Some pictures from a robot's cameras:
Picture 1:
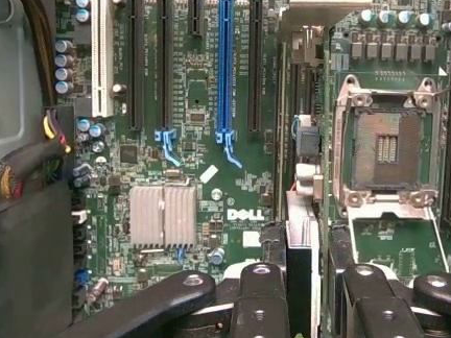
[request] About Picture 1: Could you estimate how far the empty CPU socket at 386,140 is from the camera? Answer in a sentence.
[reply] Its depth is about 29.4 cm.
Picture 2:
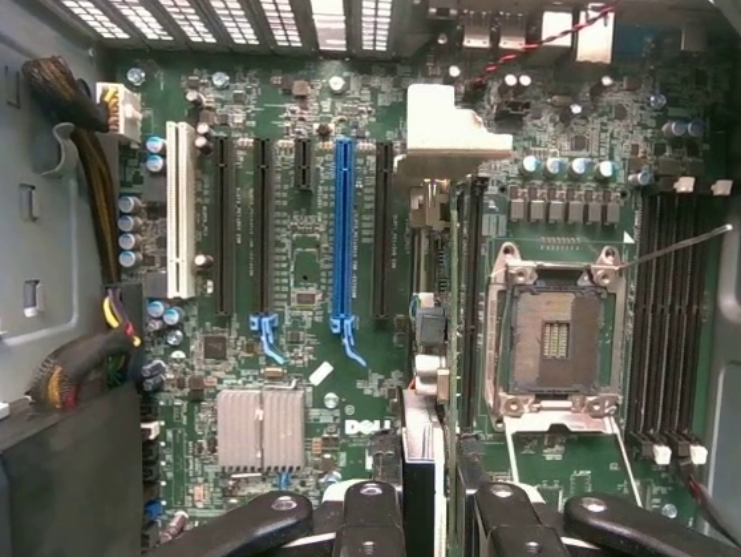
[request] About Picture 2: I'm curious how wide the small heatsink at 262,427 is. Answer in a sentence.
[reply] My estimate is 4.4 cm.
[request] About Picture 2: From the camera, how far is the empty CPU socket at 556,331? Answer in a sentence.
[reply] It's about 28.5 cm away.
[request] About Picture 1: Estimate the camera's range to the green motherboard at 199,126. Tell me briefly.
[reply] Looks like 28.7 cm.
